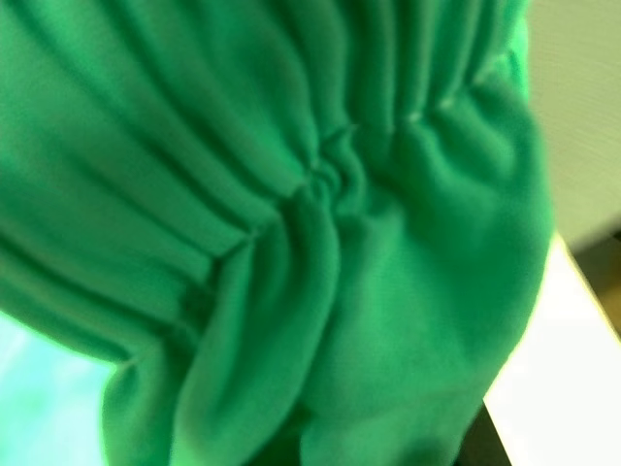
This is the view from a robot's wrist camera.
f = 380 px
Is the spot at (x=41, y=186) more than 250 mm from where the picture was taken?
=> No
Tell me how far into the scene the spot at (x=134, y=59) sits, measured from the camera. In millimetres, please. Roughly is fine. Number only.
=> 98
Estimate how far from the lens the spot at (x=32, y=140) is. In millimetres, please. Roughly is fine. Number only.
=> 98
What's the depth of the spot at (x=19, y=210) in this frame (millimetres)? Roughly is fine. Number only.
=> 101
